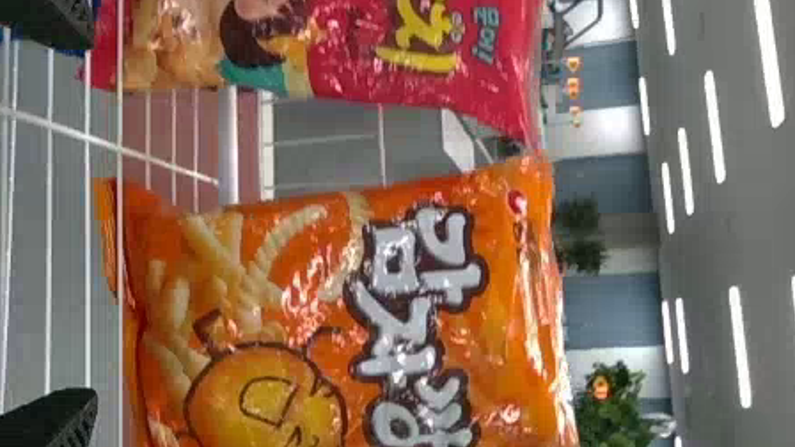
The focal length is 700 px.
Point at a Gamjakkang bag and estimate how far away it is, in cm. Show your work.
Position in the image: (329, 345)
Edge pixels: (132, 362), (559, 319)
Apparent size = √((559 - 132)² + (362 - 319)²) = 429 px
Physical size ≈ 20.9 cm
Distance = focal length · physical size / apparent size = 700 · 20.9 / 429 = 34.1 cm
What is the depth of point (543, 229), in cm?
36.3
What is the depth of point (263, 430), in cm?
32.2
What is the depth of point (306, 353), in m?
0.318
